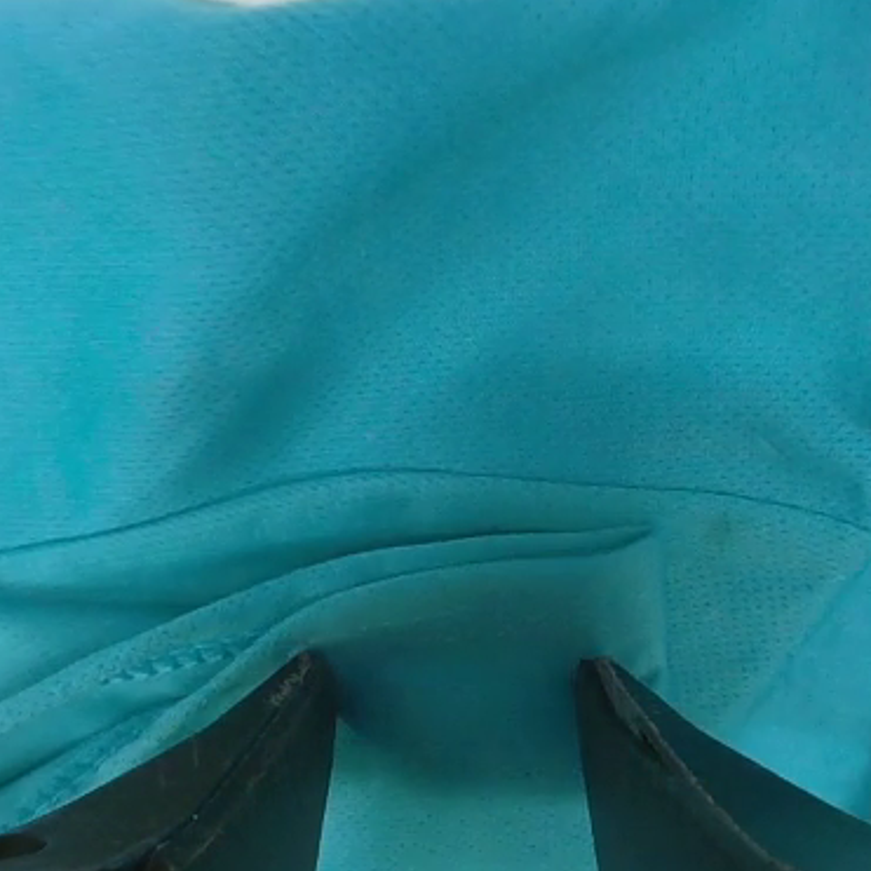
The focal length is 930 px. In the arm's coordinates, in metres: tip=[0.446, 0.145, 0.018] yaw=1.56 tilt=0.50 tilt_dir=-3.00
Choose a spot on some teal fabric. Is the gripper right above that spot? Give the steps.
Teal fabric: at (466, 341)
Where the gripper would land: (452, 670)
Offset right in the image ≈ 0.001 m
Offset up in the image ≈ 0.052 m
Image right, in the arm's axes = (cos(yaw), sin(yaw)) = (cos(1.56), sin(1.56)) = (0.011, 1.000)
Image up, in the arm's axes = (-sin(yaw), cos(yaw)) = (-1.000, 0.011)
Move = offset right × image right + offset up × image up = 0.001 × (0.011, 1.000) + 0.052 × (-1.000, 0.011) = (-0.052, 0.002) m
Goal = tip + move = (0.446, 0.145) + (-0.052, 0.002) = (0.394, 0.147) m
Distance to move = √((-0.052)² + 0.002²) = 0.052 m
Lined up (within 0.02 m)? 0.052 ≥ 0.02, so no
